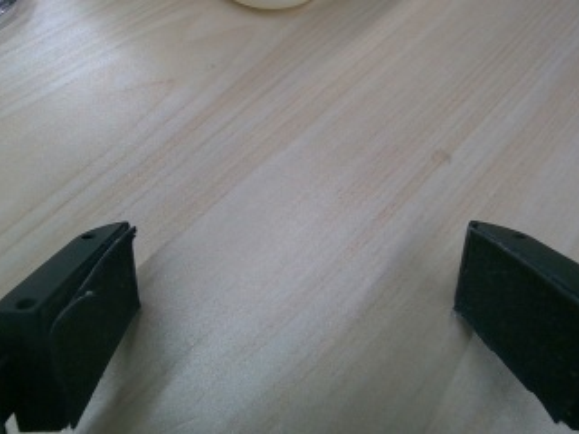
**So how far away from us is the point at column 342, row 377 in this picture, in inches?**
4 inches

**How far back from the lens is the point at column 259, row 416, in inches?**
4 inches

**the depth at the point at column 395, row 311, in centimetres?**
10 centimetres

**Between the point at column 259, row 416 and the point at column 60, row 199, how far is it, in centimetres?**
8 centimetres

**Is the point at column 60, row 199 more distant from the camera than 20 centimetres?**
no

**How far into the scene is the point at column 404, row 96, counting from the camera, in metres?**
0.14 metres

